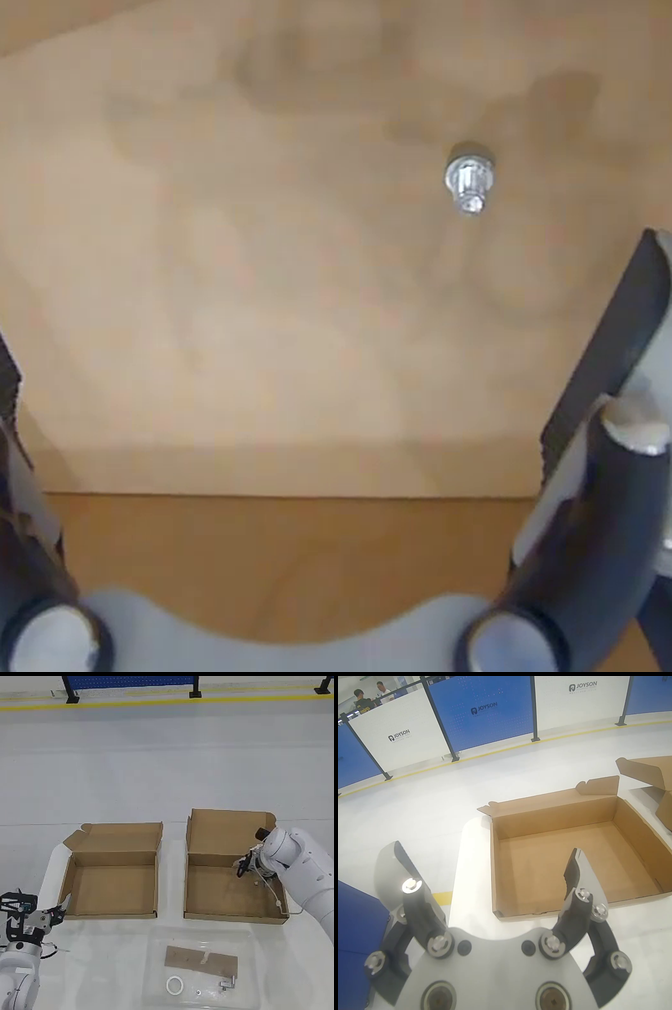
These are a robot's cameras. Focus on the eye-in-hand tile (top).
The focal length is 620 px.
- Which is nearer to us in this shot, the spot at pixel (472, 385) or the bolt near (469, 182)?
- The bolt near (469, 182)
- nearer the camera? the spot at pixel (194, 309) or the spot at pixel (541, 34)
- The spot at pixel (541, 34)
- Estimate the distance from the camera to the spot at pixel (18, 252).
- 21.0 cm
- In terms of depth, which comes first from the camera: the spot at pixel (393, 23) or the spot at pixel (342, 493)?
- The spot at pixel (393, 23)
